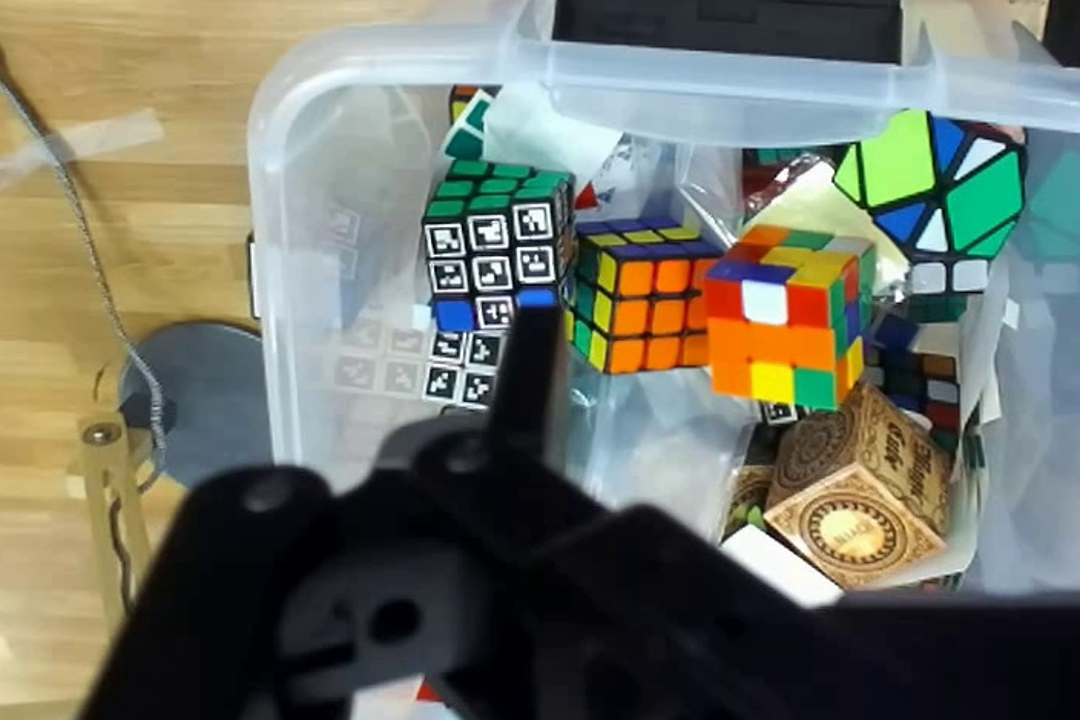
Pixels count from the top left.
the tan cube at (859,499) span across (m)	0.083
